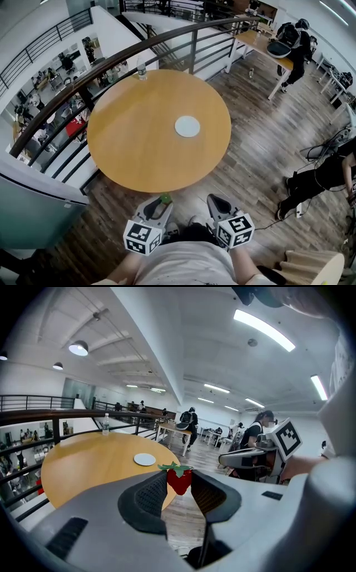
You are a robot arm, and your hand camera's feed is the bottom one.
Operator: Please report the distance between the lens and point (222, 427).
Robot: 594.5 cm
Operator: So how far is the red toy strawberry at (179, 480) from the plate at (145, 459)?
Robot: 55.6 cm
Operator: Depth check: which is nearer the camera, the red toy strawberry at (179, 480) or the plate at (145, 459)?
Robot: The red toy strawberry
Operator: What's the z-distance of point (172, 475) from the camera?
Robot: 9.7 cm
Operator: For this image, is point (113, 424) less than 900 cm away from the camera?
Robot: Yes
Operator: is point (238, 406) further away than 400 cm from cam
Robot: Yes
